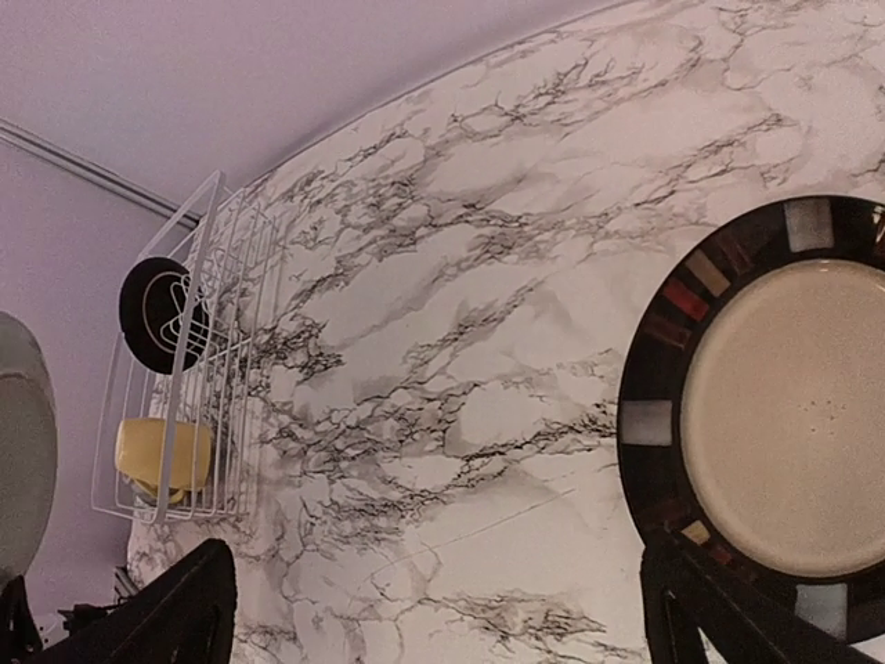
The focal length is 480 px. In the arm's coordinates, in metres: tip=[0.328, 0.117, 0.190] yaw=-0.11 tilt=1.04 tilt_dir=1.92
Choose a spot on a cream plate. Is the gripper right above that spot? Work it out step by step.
Cream plate: at (788, 415)
Where the gripper would land: (638, 531)
Error right in the image ≈ 0.091 m
Error up in the image ≈ 0.044 m
Image right, in the arm's axes = (cos(yaw), sin(yaw)) = (cos(-0.11), sin(-0.11)) = (0.994, -0.110)
Image up, in the arm's axes = (-sin(yaw), cos(yaw)) = (0.110, 0.994)
Move = error right × image right + error up × image up = 0.091 × (0.994, -0.110) + 0.044 × (0.110, 0.994) = (0.095, 0.034) m
New position = tip + move = (0.328, 0.117) + (0.095, 0.034) = (0.423, 0.151) m
Distance to move = √(0.095² + 0.034²) = 0.101 m
Lined up (within 0.02 m)? 0.101 ≥ 0.02, so no
